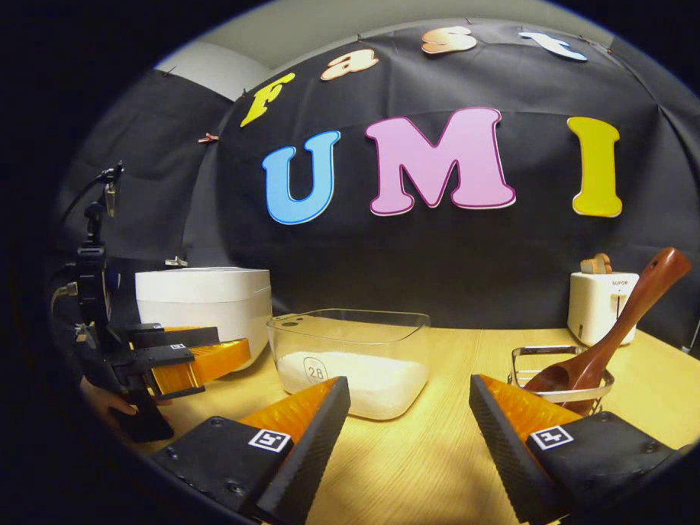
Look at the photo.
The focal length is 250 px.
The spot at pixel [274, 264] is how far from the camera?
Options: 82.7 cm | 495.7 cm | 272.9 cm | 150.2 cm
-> 82.7 cm
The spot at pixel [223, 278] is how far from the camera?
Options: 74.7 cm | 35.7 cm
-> 35.7 cm
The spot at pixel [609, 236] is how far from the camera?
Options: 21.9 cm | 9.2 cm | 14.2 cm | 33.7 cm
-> 33.7 cm
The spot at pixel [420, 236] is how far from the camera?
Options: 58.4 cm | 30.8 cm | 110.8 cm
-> 58.4 cm
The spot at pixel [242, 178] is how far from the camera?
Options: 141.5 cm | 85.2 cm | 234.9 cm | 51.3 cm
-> 85.2 cm
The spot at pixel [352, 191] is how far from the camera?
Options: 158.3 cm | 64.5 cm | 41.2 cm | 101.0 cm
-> 64.5 cm
